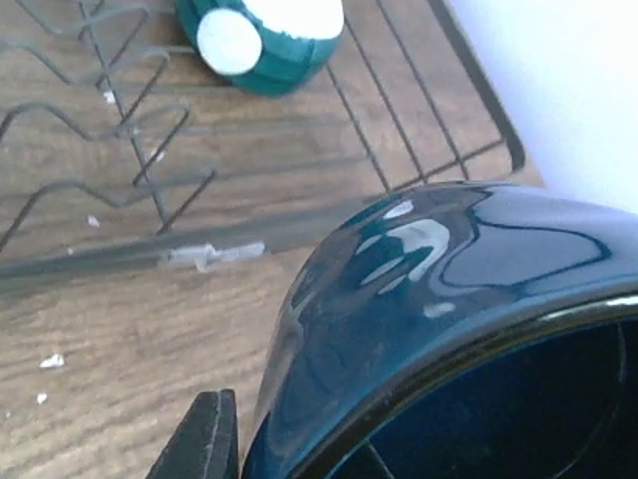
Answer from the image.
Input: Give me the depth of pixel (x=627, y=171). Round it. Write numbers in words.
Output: twenty-seven inches
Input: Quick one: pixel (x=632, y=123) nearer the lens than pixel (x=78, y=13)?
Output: no
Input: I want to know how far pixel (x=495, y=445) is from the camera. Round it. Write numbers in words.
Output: five inches
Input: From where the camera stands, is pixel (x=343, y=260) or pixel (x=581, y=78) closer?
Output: pixel (x=343, y=260)
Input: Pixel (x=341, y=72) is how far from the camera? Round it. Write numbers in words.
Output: twenty inches
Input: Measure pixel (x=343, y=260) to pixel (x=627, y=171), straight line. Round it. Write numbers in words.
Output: twenty-six inches
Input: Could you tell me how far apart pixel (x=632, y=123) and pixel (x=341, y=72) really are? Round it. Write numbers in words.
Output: fourteen inches
